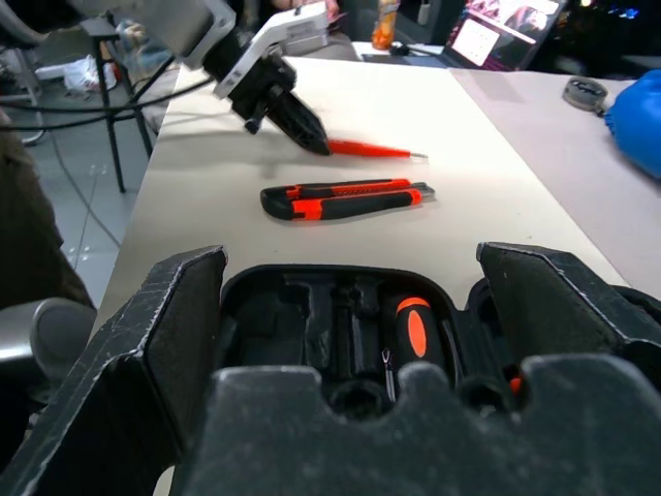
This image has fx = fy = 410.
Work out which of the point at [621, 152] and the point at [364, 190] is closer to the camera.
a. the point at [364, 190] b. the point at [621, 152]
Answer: a
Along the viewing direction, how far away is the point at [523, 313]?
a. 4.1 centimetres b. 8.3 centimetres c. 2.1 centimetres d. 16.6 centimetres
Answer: b
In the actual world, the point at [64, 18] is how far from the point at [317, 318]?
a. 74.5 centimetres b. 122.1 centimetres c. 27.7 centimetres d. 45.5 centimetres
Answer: c
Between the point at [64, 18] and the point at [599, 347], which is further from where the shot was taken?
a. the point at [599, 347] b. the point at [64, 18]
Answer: b
